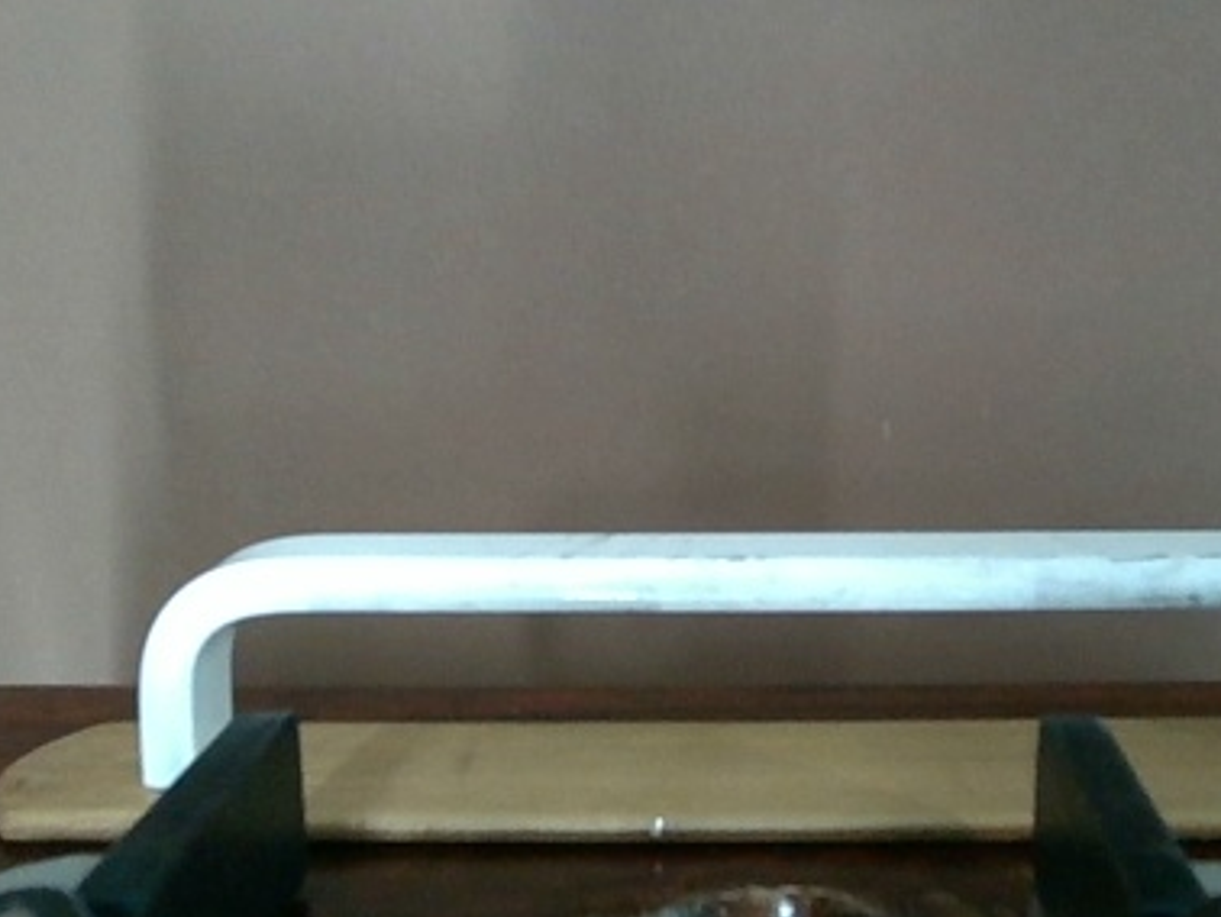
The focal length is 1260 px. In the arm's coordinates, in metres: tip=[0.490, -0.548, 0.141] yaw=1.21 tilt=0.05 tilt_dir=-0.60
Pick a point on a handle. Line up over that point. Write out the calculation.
Handle: at (686, 573)
Spot straight below the gripper: (671, 787)
Gap right in the image ≈ 0.002 m
Gap up in the image ≈ 0.025 m
Image right, in the arm's axes = (cos(yaw), sin(yaw)) = (cos(1.21), sin(1.21)) = (0.353, 0.936)
Image up, in the arm's axes = (-sin(yaw), cos(yaw)) = (-0.936, 0.353)
Move = gap right * image right + gap up * image up = 0.002 * (0.353, 0.936) + 0.025 * (-0.936, 0.353) = (-0.023, 0.011) m
New position = tip + move = (0.490, -0.548) + (-0.023, 0.011) = (0.467, -0.537) m
Distance to move = sqrt((-0.023)^2 + 0.011^2) = 0.025 m
Already lined up (within 0.02 m)? 0.025 >= 0.02, so no
